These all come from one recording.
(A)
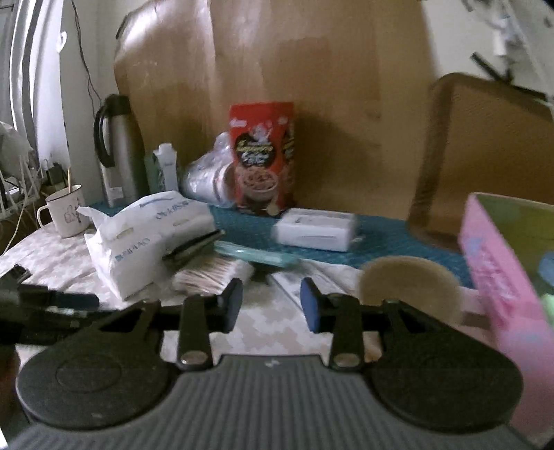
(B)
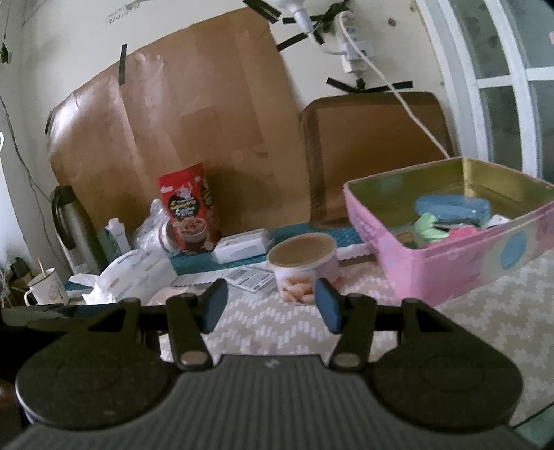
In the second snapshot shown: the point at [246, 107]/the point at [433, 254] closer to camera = The point at [433, 254].
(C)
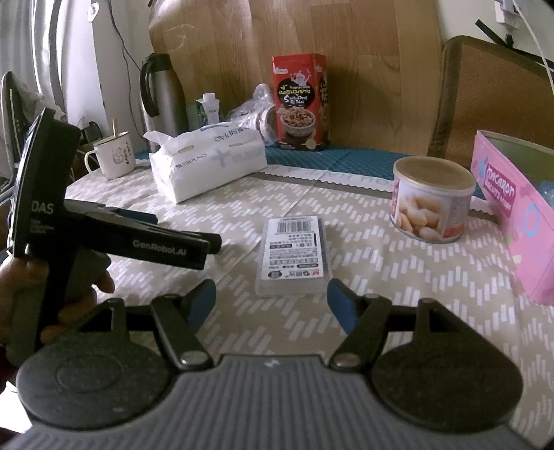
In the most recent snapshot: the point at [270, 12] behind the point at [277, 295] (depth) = 9.8 inches.
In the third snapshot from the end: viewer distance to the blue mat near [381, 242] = 12.4 inches.
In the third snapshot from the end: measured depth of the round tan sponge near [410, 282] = 6.2 inches.
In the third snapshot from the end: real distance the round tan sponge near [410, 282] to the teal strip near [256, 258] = 5.7 inches.
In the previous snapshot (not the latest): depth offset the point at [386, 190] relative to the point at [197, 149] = -4.1 inches.
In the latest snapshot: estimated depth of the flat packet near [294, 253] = 7.4 inches.
